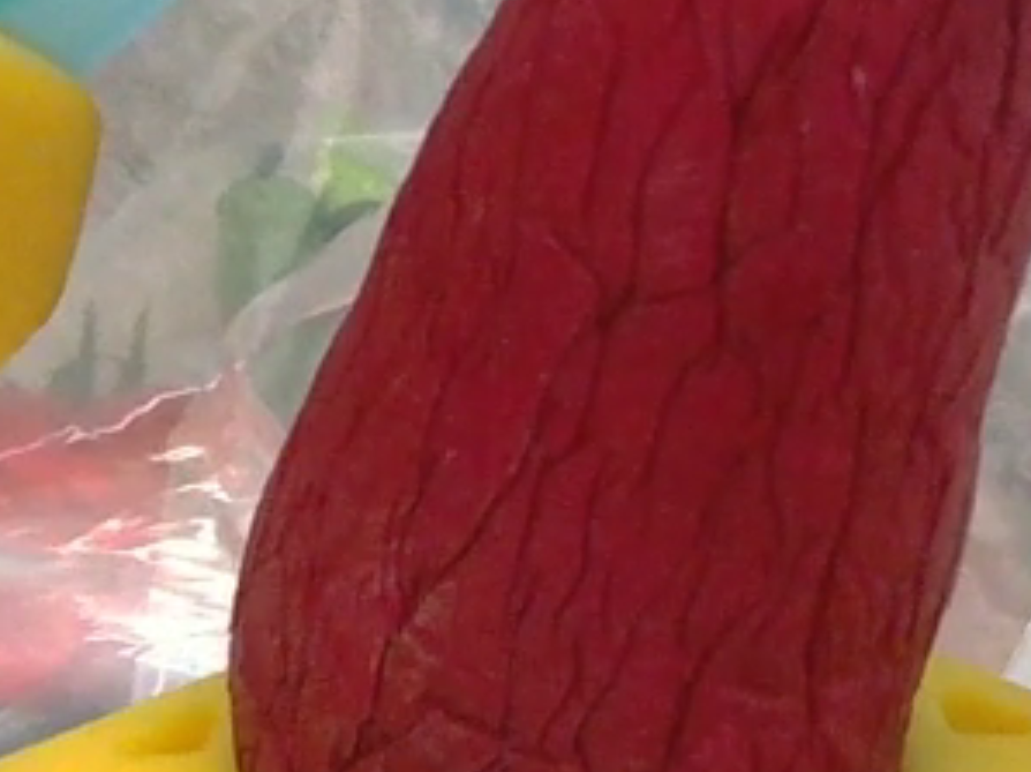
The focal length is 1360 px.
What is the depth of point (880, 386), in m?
0.06
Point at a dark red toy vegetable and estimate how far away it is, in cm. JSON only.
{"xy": [600, 566], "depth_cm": 6.4}
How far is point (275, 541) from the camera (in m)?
0.07
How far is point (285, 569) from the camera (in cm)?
6.9
